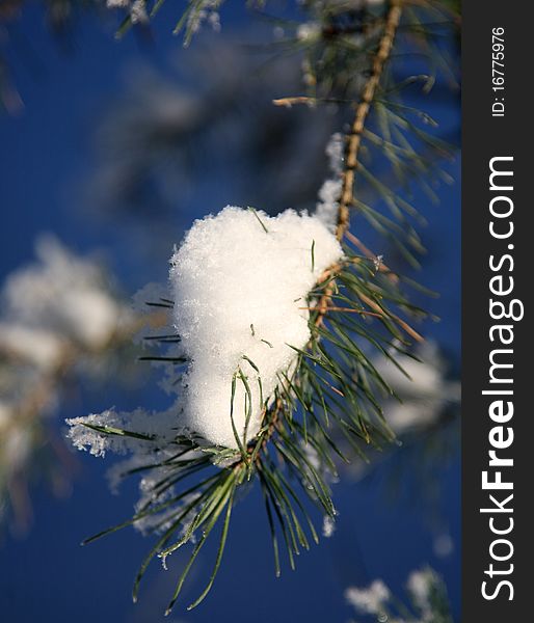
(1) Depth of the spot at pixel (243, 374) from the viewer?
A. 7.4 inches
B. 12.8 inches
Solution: B.
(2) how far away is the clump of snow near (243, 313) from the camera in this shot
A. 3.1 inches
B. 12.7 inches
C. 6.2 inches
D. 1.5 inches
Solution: B.
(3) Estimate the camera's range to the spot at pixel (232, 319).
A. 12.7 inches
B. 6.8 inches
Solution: A.
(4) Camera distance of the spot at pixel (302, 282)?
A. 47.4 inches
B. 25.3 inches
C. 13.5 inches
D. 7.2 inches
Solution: C.
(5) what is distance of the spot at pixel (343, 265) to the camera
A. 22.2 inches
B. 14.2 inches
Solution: B.
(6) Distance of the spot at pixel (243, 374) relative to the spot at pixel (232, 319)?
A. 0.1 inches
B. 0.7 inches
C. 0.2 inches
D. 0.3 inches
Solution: B.
